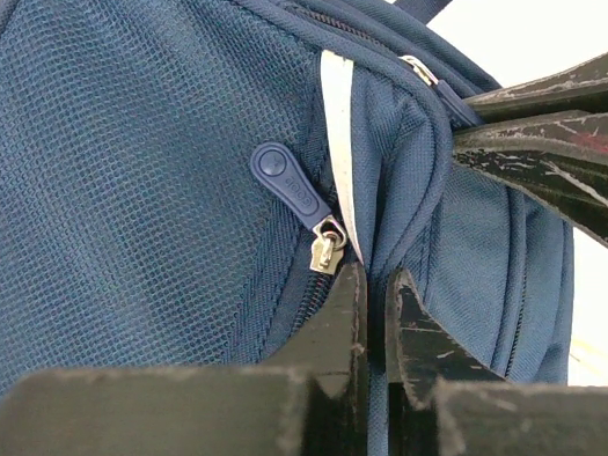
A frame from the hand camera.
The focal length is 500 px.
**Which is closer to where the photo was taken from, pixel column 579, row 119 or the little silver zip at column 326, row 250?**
pixel column 579, row 119

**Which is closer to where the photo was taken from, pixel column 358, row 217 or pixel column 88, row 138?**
pixel column 358, row 217

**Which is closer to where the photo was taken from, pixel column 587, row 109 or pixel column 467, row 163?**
pixel column 587, row 109

